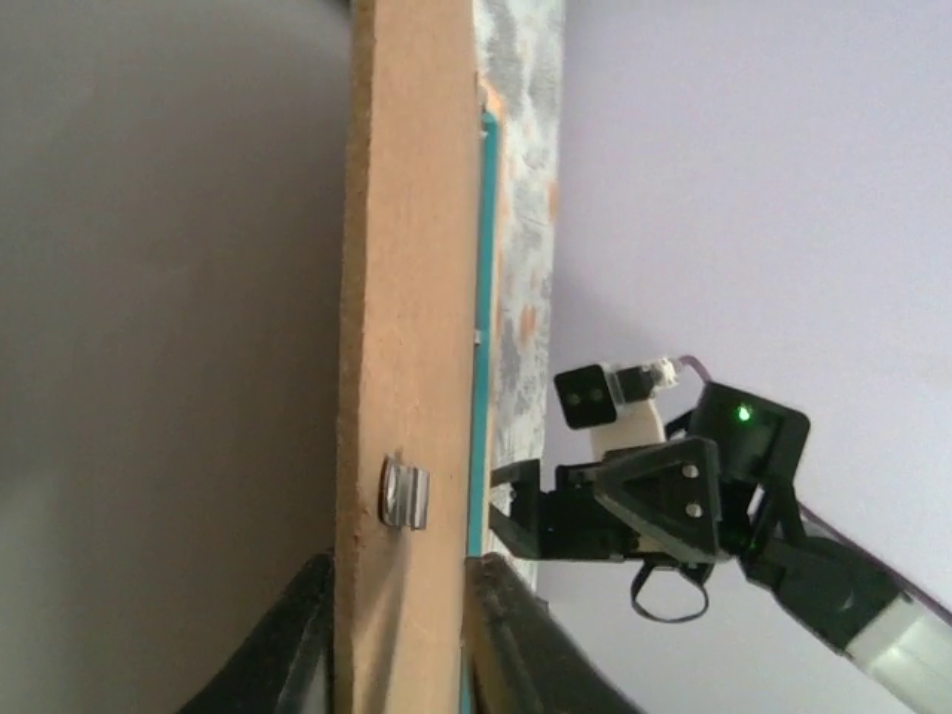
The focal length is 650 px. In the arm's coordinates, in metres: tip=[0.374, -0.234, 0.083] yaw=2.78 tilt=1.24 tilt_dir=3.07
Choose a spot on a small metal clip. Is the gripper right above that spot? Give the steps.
Small metal clip: pixel (406, 479)
Going straight down, the gripper lands at: (384, 584)
Error right in the image ≈ 0.007 m
Error up in the image ≈ 0.015 m
Image right, in the arm's axes = (cos(yaw), sin(yaw)) = (cos(2.78), sin(2.78)) = (-0.935, 0.354)
Image up, in the arm's axes = (-sin(yaw), cos(yaw)) = (-0.354, -0.935)
Move = error right · image right + error up · image up = 0.007 · (-0.935, 0.354) + 0.015 · (-0.354, -0.935) = (-0.012, -0.012) m
Goal = tip + move = (0.374, -0.234) + (-0.012, -0.012) = (0.362, -0.246) m
Length of the move = √((-0.012)² + (-0.012)²) = 0.017 m
Lined up (within 0.02 m)? 0.017 < 0.02, so yes
